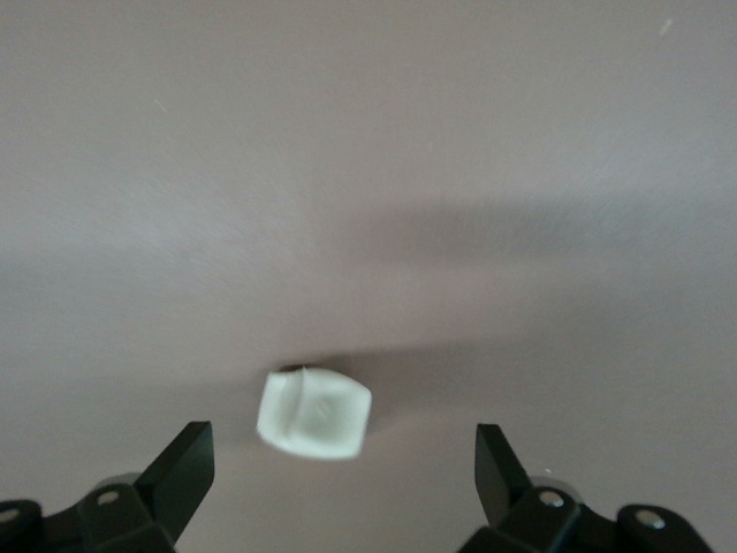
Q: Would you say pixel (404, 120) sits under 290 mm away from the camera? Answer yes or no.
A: Yes.
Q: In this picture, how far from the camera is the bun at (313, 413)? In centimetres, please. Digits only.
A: 23.9
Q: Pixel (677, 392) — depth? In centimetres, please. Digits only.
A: 24.7
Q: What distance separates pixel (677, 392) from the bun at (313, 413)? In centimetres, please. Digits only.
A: 20.3
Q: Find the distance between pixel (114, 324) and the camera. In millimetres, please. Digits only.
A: 229
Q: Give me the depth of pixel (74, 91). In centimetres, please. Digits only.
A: 21.5
